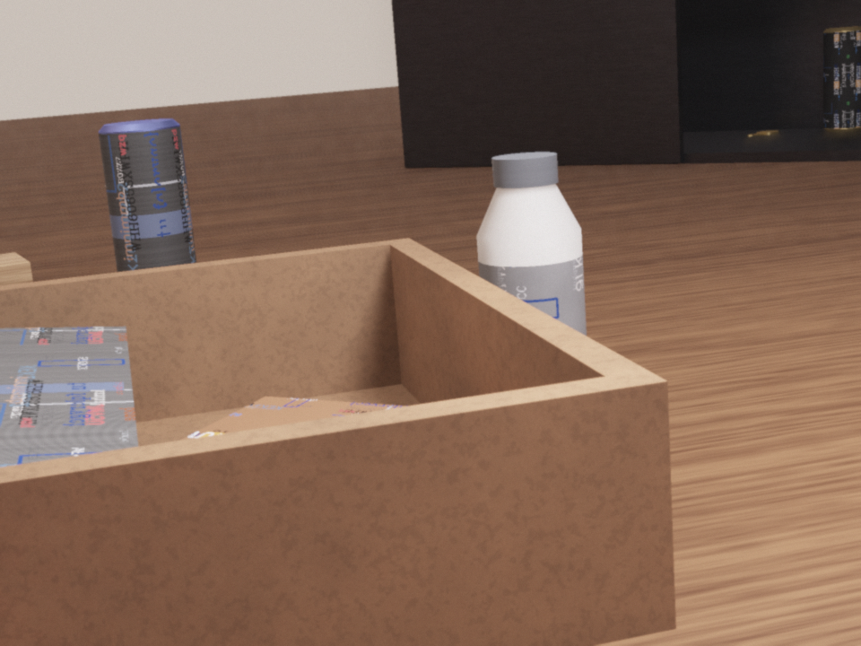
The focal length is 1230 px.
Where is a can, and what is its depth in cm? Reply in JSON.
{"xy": [147, 194], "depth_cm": 79.8}
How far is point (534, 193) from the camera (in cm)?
55.7
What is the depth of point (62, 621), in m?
0.31
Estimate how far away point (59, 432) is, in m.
0.39
